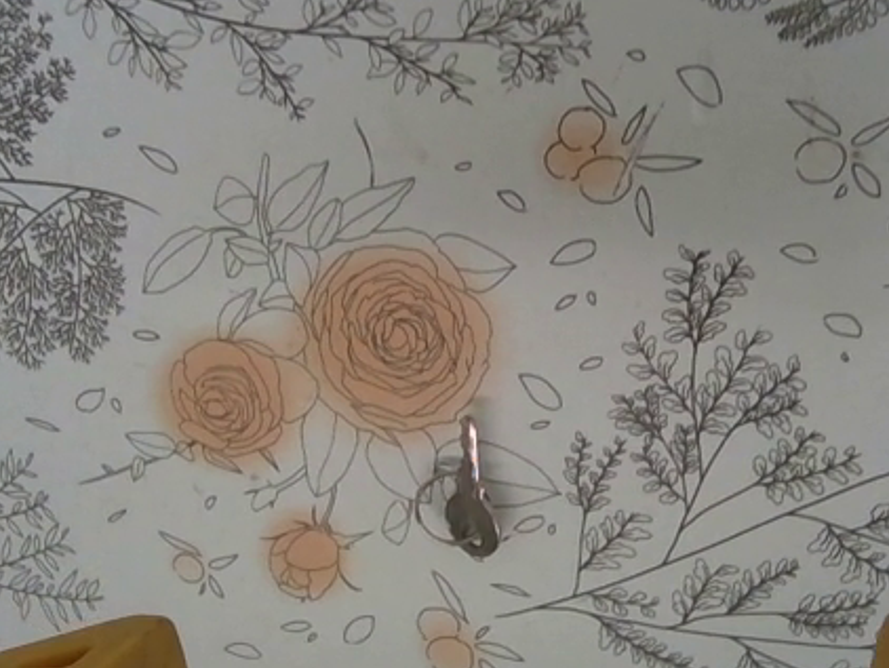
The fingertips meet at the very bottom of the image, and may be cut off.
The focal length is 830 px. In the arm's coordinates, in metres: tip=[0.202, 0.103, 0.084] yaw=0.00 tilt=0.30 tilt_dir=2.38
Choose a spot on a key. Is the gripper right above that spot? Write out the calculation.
Key: at (468, 504)
Going straight down, the gripper lands at: (611, 438)
Error right in the image ≈ -0.028 m
Error up in the image ≈ -0.014 m
Image right, in the arm's axes = (cos(yaw), sin(yaw)) = (cos(0.00), sin(0.00)) = (1.000, 0.000)
Image up, in the arm's axes = (-sin(yaw), cos(yaw)) = (0.000, 1.000)
Move = error right · image right + error up · image up = -0.028 · (1.000, 0.000) + (-0.014) · (0.000, 1.000) = (-0.028, -0.014) m
Target = tip + move = (0.202, 0.103) + (-0.028, -0.014) = (0.174, 0.089) m
Distance to move = √((-0.028)² + (-0.014)²) = 0.031 m
Lined up (within 0.02 m)? 0.031 ≥ 0.02, so no
